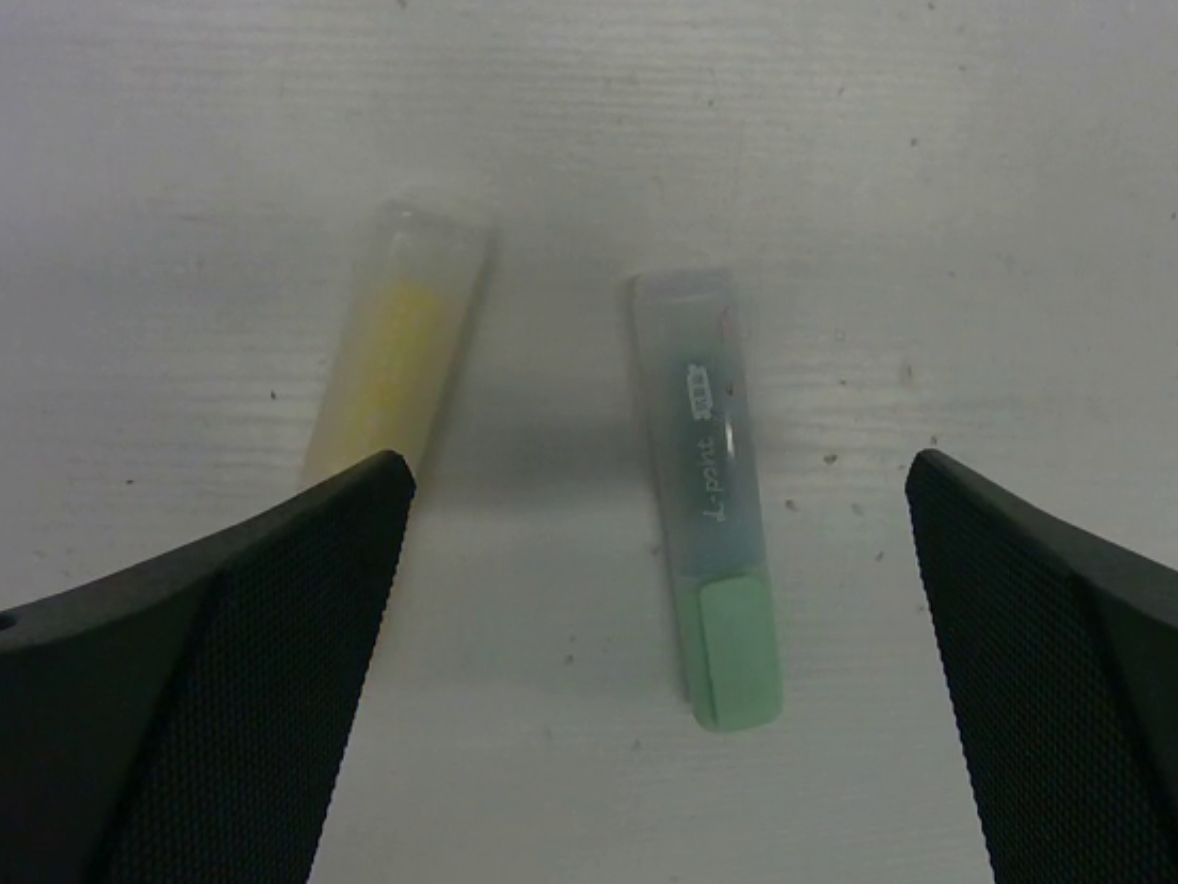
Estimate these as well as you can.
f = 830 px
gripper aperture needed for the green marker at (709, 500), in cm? The width of the green marker at (709, 500) is 2.5 centimeters.
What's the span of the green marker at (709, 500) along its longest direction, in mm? In real life, the green marker at (709, 500) is about 114 millimeters long.
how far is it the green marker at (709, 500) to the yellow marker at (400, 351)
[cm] The green marker at (709, 500) and the yellow marker at (400, 351) are 7.9 centimeters apart.
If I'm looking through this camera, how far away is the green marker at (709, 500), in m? The green marker at (709, 500) is at a depth of 0.200 meters.
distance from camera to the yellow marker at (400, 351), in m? In this image, the depth of the yellow marker at (400, 351) is roughly 0.181 meters.
